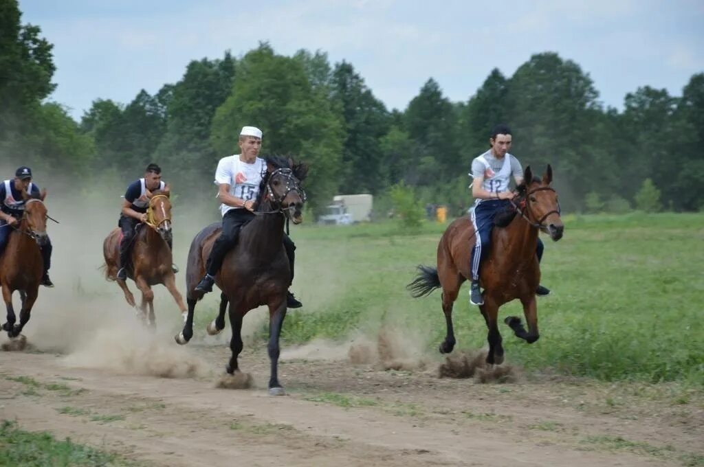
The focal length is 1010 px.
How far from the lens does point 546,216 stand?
1234 centimetres

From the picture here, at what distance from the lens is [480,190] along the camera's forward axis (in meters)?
13.5

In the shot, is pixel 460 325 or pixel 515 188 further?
pixel 460 325

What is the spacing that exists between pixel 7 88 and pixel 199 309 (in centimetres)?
3540

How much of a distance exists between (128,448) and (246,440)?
3.34 feet

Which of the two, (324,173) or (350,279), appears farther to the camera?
(324,173)

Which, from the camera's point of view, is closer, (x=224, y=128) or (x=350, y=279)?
(x=350, y=279)

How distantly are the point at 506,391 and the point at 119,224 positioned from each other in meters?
9.58

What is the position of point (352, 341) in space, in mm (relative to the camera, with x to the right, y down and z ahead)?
(6, 1803, 16797)

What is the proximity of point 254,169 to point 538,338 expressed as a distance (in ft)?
15.2

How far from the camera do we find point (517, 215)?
13.0 meters

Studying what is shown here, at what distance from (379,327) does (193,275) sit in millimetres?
3656

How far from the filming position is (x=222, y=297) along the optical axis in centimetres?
1445

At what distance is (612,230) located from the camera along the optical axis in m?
53.9

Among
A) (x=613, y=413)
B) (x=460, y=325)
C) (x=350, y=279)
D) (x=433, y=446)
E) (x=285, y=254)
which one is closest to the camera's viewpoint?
(x=433, y=446)

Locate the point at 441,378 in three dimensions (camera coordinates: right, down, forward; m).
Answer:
(1.18, 1.93, 13.41)

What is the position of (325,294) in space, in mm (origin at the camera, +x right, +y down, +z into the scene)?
(-624, 1434, 23766)

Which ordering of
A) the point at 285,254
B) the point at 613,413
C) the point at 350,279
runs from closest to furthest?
the point at 613,413 < the point at 285,254 < the point at 350,279

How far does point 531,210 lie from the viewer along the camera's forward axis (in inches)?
498

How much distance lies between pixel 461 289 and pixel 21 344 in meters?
12.0

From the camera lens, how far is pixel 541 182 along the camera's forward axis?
12766 mm

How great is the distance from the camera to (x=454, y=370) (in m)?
13.5

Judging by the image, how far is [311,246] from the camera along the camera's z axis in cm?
4666
